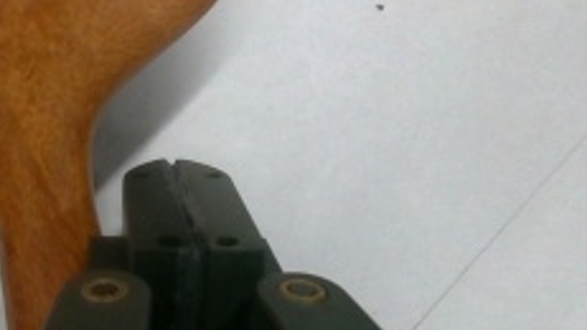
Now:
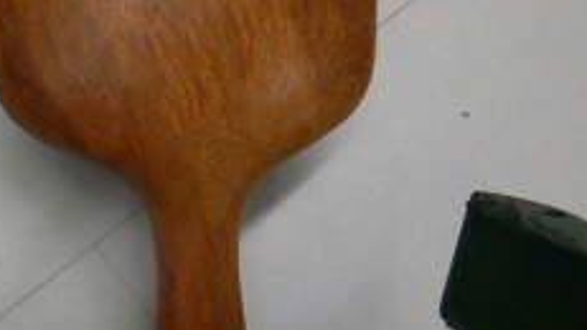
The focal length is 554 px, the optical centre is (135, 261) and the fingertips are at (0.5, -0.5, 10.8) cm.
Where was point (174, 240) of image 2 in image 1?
[1, 193]
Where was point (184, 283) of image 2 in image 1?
[22, 245]
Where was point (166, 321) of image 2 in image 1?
[11, 293]
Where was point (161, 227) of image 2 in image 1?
out of view
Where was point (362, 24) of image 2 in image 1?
out of view
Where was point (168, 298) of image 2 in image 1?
[9, 265]
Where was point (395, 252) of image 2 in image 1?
[303, 182]
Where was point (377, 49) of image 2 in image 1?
out of view
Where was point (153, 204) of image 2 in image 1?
out of view
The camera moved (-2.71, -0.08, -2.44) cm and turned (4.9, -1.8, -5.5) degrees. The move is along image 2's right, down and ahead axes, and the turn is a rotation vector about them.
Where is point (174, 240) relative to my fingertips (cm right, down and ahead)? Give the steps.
Same point in image 1: (1, 193)
Lens distortion: small
Corrected for the turn = (1, 193) rotated by (-4.9, 1.8, 5.5) degrees = (25, 229)
Parallax in x = 25 - 174 = -149 px
Pixels from centre = 25 - 135 = -110 px
Depth = (focal length * move right - pixels from centre * move ahead) / parallax = (554 * (-2.71) - (-110) * (-2.44)) / (-149) = (-1501.34 - 268.4) / (-149) = -1769.74 / (-149) = 11.9 cm
Right of the camera = (x - centre x) * depth / focal length = (174 - 135) * 11.9 / 554 = 0.8 cm
Down from the camera = (y - centre y) * depth / focal length = (240 - 261) * 11.9 / 554 = -0.5 cm
From the fingertips = (right, down, depth) - fingertips = (0.8, -0.5, 11.9) - (0.5, -0.5, 10.8) = (0.3, 0.0, 1.1) cm
Is that point where the fingertips would close? maybe
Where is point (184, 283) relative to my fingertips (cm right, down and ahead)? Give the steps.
Same point in image 1: (22, 245)
Lens distortion: small
Corrected for the turn = (22, 245) rotated by (-4.9, 1.8, 5.5) degrees = (40, 282)
Parallax in x = 40 - 184 = -144 px
Pixels from centre = 40 - 135 = -95 px
Depth = (focal length * move right - pixels from centre * move ahead) / parallax = (554 * (-2.71) - (-95) * (-2.44)) / (-144) = (-1501.34 - 231.8) / (-144) = -1733.14 / (-144) = 12.0 cm
Right of the camera = (x - centre x) * depth / focal length = (184 - 135) * 12.0 / 554 = 1.1 cm
Down from the camera = (y - centre y) * depth / focal length = (283 - 261) * 12.0 / 554 = 0.5 cm
From the fingertips = (right, down, depth) - fingertips = (1.1, 0.5, 12.0) - (0.5, -0.5, 10.8) = (0.6, 1.0, 1.2) cm
Is that point where the fingertips would close? maybe
